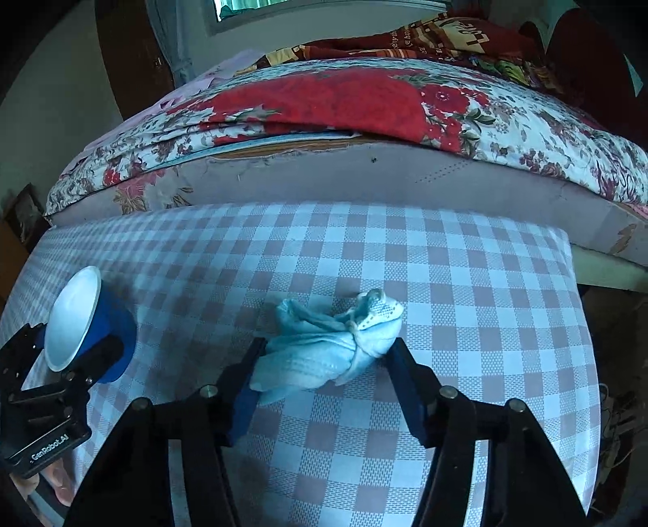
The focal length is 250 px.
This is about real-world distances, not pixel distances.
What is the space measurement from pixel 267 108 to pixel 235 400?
0.869 feet

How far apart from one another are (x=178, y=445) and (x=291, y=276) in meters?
0.13

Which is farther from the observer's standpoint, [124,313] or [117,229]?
[117,229]

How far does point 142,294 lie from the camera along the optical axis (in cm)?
17.2

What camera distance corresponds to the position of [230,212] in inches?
8.44

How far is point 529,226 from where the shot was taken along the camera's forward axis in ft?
0.53

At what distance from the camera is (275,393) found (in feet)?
0.34

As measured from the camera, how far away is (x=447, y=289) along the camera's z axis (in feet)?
0.46

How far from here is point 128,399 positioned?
0.383 feet

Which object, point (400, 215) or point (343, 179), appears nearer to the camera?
point (400, 215)

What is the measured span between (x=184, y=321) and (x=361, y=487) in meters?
0.15

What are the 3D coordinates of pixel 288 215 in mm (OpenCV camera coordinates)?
(-31, -52, 197)

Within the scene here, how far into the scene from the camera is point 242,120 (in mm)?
212

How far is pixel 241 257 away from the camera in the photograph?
0.18 metres

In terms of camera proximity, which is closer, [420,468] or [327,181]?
[420,468]

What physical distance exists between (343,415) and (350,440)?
13 mm

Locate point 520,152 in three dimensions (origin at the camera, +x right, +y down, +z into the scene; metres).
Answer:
(0.191, -0.125, 0.165)

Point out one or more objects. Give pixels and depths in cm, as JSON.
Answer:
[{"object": "crumpled light blue face mask", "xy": [324, 348], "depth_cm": 9.8}, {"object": "tabletop", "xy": [465, 283], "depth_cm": 13.9}]
